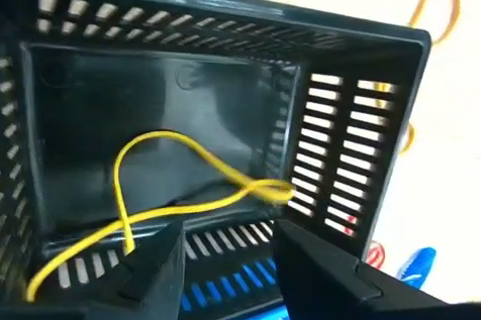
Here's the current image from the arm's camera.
Query: The black bin located at (70, 70): how far in front of the fingers, along the direction the hand points in inches? A rough figure will do.
Result: 1
Query: Must the end effector translate rightward to align with the black bin located at (70, 70)? Return a boolean.
Result: false
Query: Vertical misalignment, gripper frame, to the black bin located at (70, 70): how much and which way in inches? A rough figure will do.
Result: up by 2
